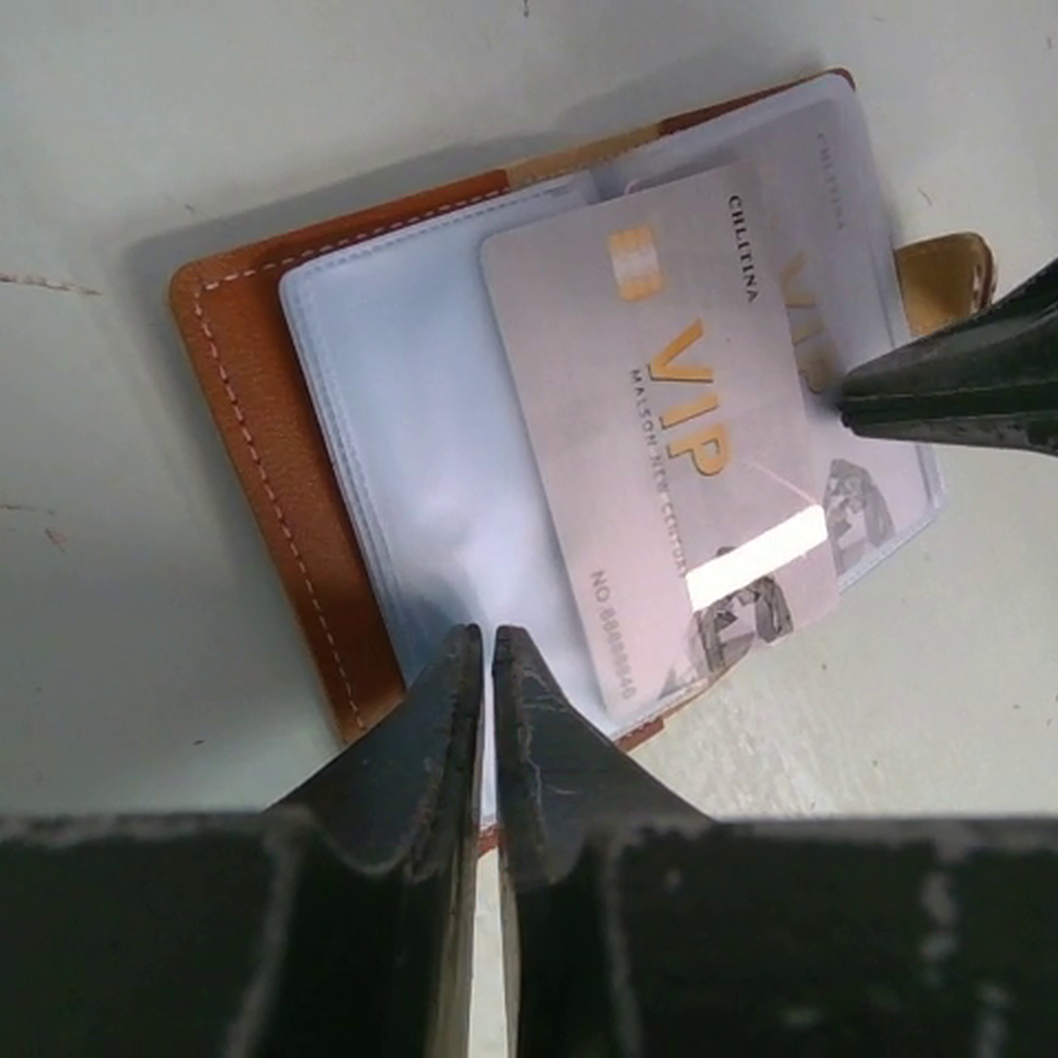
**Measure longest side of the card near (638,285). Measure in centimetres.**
Roughly 8.6 cm

